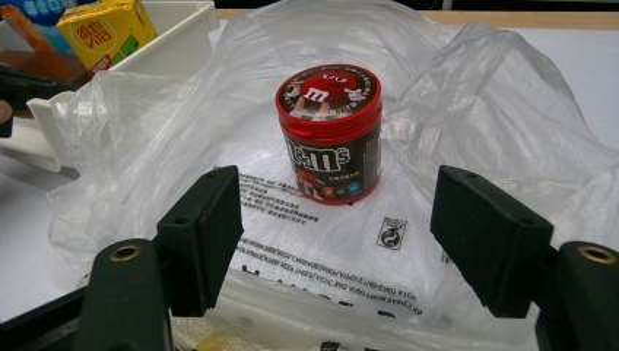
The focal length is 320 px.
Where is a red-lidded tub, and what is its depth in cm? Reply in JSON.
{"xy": [327, 98], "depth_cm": 18.1}
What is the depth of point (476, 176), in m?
0.090
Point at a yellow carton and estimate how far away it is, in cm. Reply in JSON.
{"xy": [105, 27], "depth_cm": 28.4}
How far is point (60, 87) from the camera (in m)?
0.270
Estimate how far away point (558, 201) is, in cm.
13.4
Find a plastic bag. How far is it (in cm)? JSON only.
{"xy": [482, 114], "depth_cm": 16.2}
